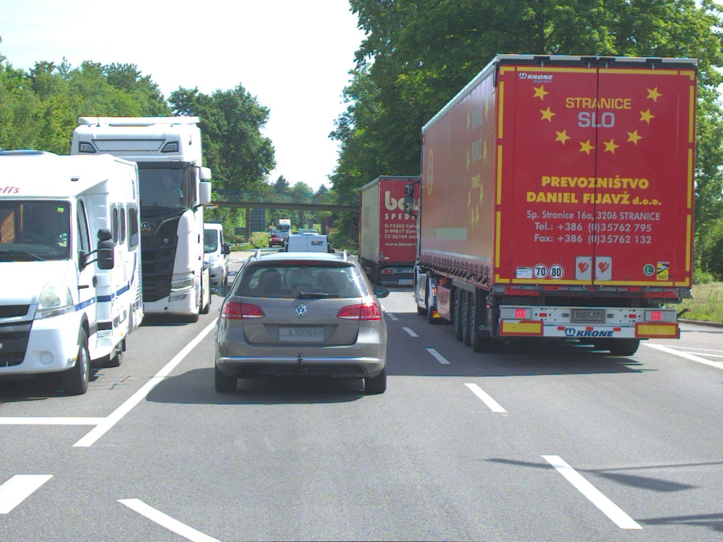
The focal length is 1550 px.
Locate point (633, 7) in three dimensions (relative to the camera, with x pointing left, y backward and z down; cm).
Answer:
(-1068, -6077, -1028)

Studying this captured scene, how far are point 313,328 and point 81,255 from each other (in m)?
2.66

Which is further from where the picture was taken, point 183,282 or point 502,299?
point 183,282

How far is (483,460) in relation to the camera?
455 inches

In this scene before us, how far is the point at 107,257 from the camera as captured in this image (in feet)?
55.7

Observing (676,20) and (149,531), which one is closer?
(149,531)

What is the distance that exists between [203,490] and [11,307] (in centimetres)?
568

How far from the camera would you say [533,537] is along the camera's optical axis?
8520mm

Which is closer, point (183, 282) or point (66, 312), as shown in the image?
point (66, 312)

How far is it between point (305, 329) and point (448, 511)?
18.4 feet

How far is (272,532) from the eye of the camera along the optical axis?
8334mm

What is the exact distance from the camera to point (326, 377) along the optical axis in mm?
14668

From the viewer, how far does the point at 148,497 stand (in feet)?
31.5

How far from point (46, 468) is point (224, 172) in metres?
18.4

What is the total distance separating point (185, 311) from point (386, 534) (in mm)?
20511

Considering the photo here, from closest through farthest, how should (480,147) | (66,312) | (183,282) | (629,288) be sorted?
(66,312), (629,288), (480,147), (183,282)

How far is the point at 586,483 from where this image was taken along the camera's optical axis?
10.3 metres

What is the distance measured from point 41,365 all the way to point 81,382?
57 centimetres

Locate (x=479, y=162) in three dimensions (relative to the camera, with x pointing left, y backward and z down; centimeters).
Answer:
(-181, -2367, -164)

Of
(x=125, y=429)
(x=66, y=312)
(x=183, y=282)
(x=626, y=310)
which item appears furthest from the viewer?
(x=183, y=282)

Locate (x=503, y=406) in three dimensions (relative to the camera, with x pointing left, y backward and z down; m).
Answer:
(-1.41, -15.46, 1.34)

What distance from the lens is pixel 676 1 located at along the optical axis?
58.4 metres

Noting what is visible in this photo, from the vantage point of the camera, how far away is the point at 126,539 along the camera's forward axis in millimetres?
8275
